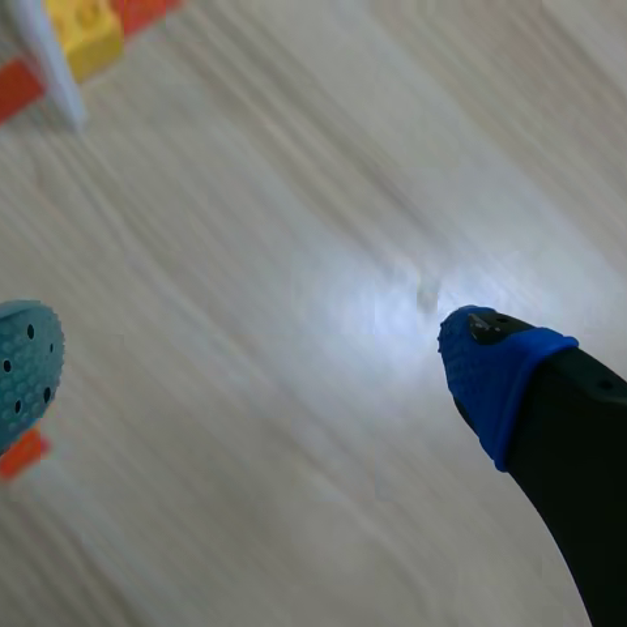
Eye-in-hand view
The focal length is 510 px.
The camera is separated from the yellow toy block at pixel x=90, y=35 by 0.21 m.
